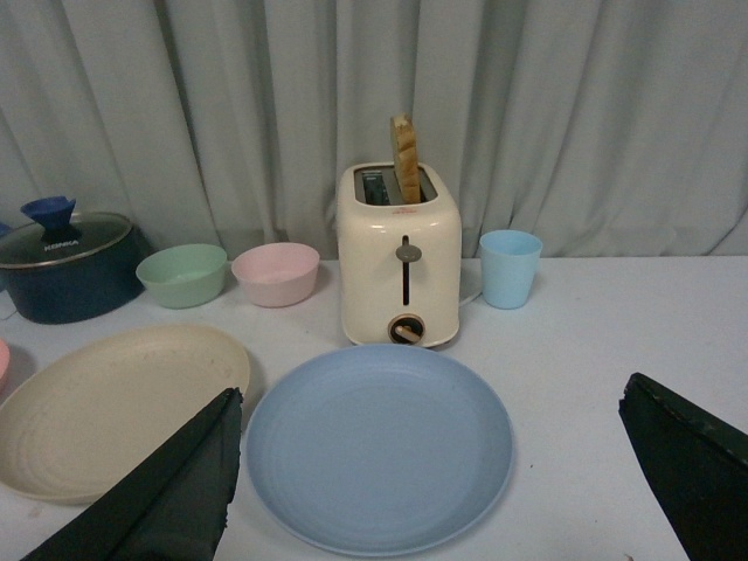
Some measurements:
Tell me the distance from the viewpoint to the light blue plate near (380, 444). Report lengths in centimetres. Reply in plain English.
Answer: The depth at the light blue plate near (380, 444) is 40.9 cm.
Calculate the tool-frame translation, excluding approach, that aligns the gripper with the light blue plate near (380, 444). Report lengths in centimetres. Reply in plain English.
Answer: To center the light blue plate near (380, 444) on the tool axis, the gripper moves 0.3 cm to the left and 25.6 cm down.
